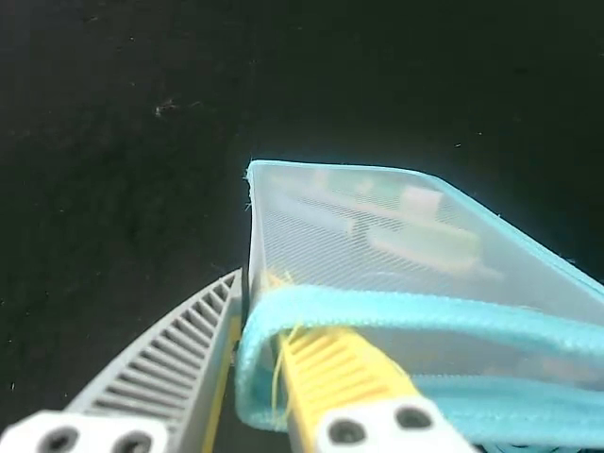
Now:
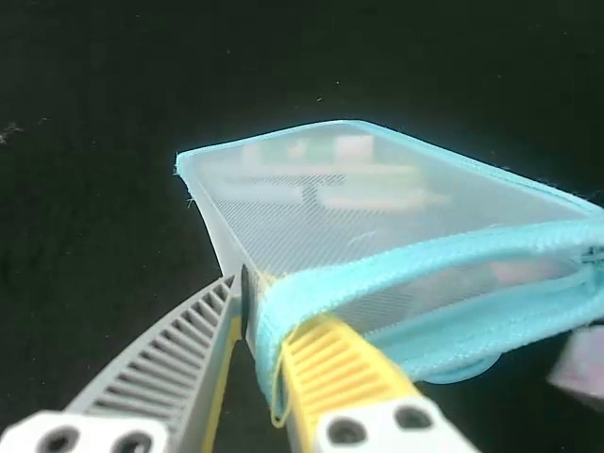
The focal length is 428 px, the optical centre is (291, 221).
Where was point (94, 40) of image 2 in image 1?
[261, 44]
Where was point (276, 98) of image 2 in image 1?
[421, 136]
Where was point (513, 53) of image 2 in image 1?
out of view
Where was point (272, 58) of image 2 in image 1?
[425, 97]
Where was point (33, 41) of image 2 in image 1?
[207, 32]
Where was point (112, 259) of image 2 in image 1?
[234, 249]
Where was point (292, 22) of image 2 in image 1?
[452, 66]
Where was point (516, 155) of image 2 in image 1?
out of view
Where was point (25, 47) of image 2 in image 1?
[199, 37]
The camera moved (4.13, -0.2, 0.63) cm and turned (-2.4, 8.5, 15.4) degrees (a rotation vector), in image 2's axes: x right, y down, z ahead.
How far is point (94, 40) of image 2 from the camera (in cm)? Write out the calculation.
Match in image 1: (261, 44)
Lens distortion: small
Corrected for the turn = (261, 44) rotated by (2.4, -8.5, -15.4) degrees = (144, 41)
Disparity in x = 144 - 94 = 50 px
Pixels from centre = 144 - 291 = -147 px
Depth = (focal length * move right - pixels from centre * move ahead) / disparity = (428 * 4.13 - (-147) * 0.63) / 50 = (1767.64 - (-92.61)) / 50 = 1860.25 / 50 = 37.2 cm
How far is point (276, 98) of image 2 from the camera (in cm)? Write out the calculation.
Match in image 1: (421, 136)
Lens distortion: small
Corrected for the turn = (421, 136) rotated by (2.4, -8.5, -15.4) degrees = (327, 97)
Disparity in x = 327 - 276 = 51 px
Pixels from centre = 327 - 291 = 36 px
Depth = (focal length * move right - pixels from centre * move ahead) / disparity = (428 * 4.13 - 36 * 0.63) / 51 = (1767.64 - 22.68) / 51 = 1744.96 / 51 = 34.2 cm
